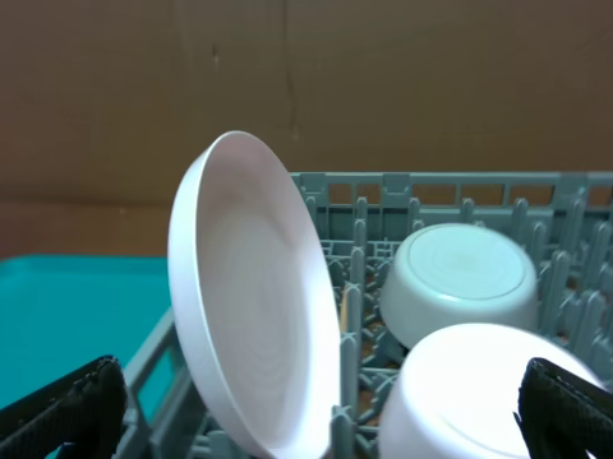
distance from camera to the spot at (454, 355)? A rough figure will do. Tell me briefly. 20 cm from the camera.
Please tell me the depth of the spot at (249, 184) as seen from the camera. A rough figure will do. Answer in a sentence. I'd estimate 27 cm.
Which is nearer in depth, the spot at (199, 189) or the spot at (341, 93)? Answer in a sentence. The closer one is the spot at (199, 189).
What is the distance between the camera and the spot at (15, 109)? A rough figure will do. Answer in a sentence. It's 66 cm away.
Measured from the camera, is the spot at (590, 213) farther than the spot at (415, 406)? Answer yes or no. yes
